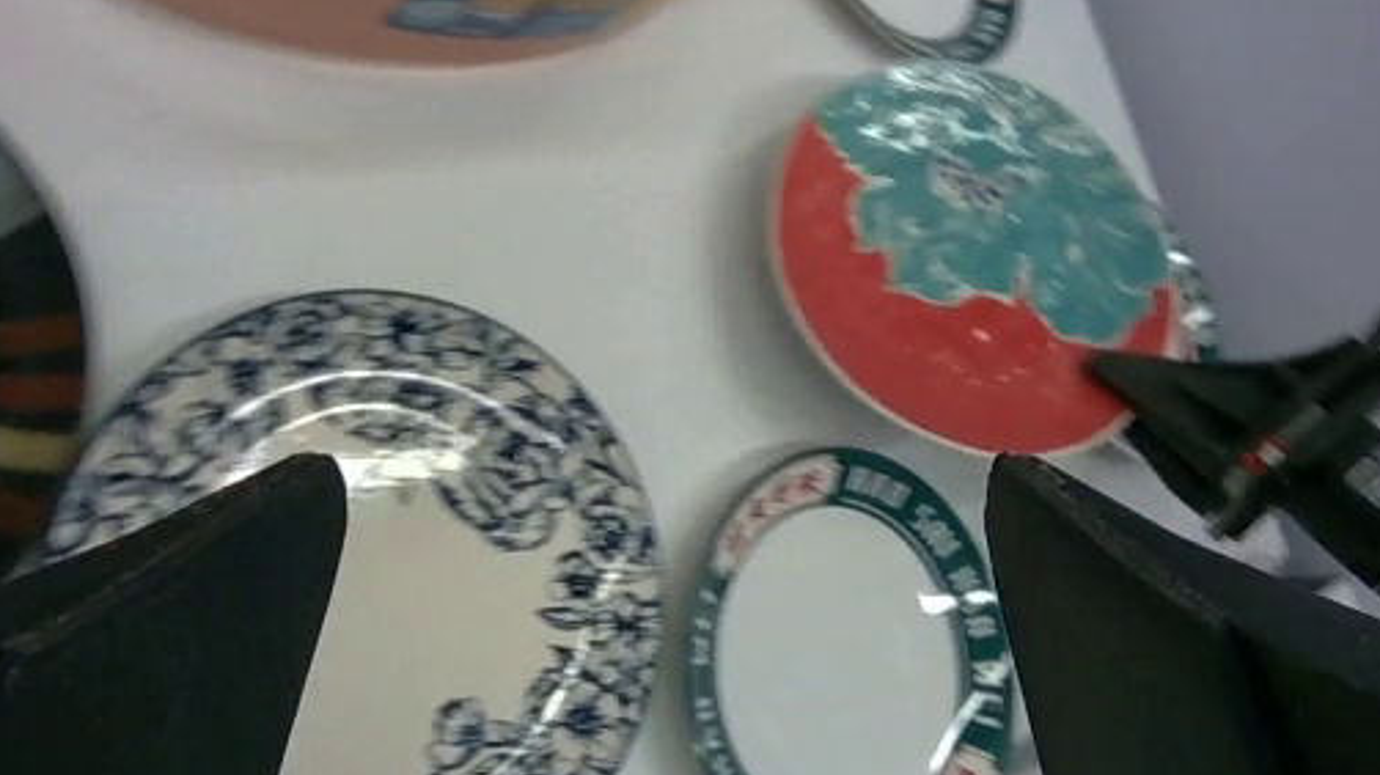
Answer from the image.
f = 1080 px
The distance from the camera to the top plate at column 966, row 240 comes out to 55.1 cm.
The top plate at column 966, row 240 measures 19.6 cm across.
